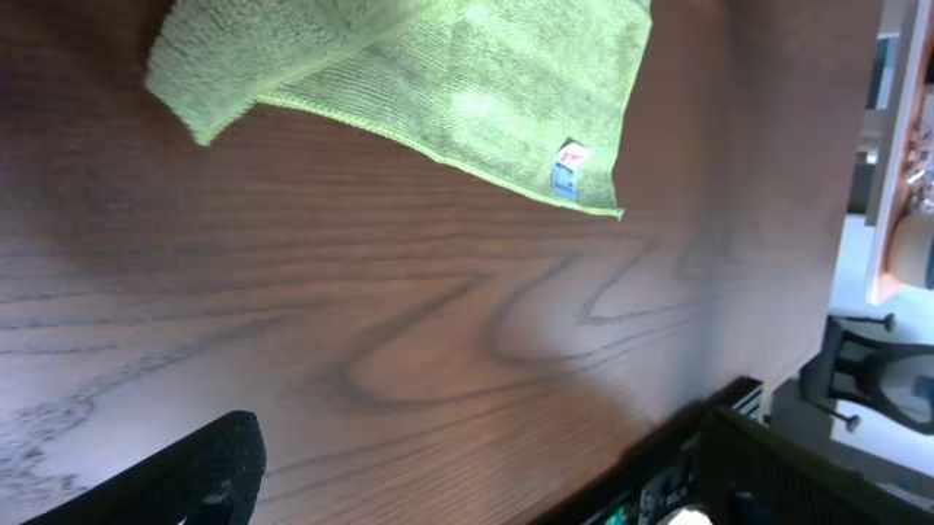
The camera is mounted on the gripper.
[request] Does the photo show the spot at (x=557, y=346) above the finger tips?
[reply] yes
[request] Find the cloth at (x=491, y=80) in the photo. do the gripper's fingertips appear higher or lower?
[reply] lower
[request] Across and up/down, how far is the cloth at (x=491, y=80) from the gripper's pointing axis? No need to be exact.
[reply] 11 mm to the right, then 49 mm up
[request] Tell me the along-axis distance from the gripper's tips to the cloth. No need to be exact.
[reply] 192 mm
